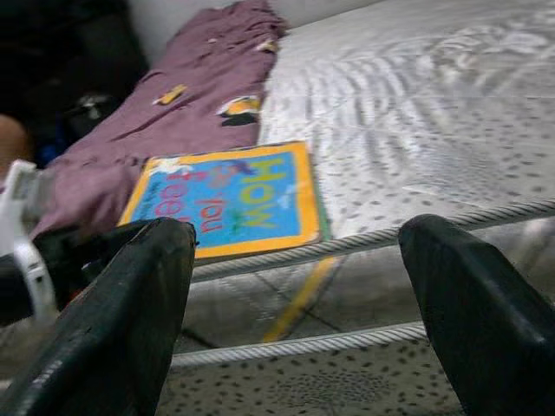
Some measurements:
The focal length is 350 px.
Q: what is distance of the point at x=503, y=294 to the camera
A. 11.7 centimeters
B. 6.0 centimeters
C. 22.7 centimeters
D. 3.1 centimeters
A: B
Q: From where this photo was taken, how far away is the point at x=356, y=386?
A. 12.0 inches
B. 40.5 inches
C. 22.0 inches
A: A
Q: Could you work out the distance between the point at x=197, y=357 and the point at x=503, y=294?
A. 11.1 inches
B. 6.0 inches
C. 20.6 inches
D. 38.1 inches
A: A
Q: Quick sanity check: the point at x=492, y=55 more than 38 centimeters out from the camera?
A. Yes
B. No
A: A
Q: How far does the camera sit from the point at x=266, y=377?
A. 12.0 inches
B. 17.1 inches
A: A
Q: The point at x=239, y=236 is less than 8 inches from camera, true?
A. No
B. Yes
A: A
